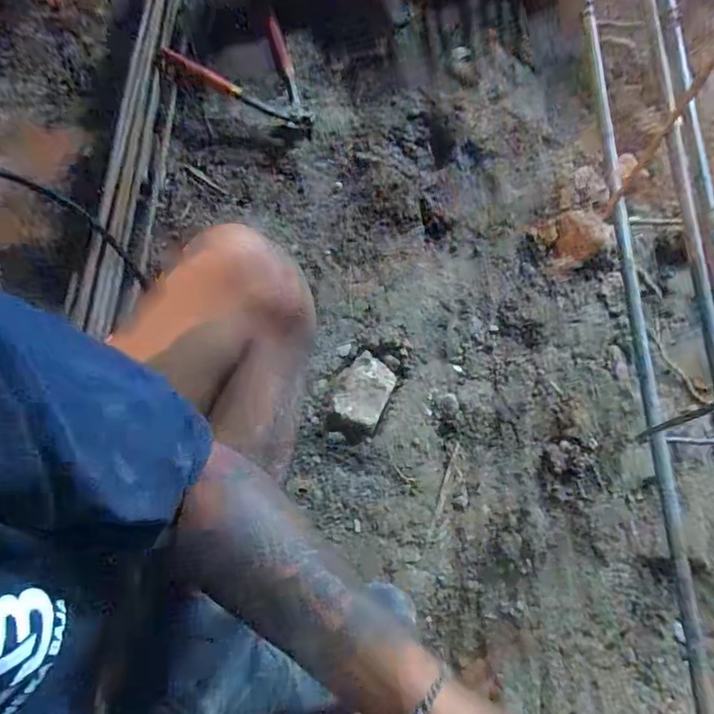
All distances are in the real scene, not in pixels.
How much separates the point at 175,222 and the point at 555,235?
0.47 meters

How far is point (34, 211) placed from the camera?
72.5 centimetres

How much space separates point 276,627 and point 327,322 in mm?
393

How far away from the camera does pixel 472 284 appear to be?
2.144 feet

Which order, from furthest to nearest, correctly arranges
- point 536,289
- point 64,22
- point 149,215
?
point 64,22 > point 149,215 > point 536,289

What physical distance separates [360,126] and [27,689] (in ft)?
2.19

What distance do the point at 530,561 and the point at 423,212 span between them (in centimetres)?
42.4

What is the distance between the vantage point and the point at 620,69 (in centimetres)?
73.9

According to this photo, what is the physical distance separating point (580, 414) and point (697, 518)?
0.498 feet

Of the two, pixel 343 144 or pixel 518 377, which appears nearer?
pixel 518 377

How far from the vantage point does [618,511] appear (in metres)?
0.55

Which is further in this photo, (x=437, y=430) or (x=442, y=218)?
(x=442, y=218)

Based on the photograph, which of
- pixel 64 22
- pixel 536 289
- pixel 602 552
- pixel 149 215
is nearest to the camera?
pixel 602 552

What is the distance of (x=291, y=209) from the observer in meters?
0.70

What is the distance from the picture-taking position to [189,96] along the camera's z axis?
2.495 ft

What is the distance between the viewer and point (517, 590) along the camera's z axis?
1.793ft

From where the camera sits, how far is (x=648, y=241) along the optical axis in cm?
66.5

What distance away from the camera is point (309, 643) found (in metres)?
0.29

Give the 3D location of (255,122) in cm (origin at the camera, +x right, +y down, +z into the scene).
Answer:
(-13.2, -30.5, 73.2)

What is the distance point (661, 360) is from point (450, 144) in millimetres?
364

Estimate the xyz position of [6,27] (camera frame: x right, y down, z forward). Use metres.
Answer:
(-0.497, -0.465, 0.806)

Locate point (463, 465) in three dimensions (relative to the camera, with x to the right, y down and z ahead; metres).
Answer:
(0.118, 0.121, 0.590)

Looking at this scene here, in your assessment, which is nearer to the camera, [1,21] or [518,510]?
[518,510]
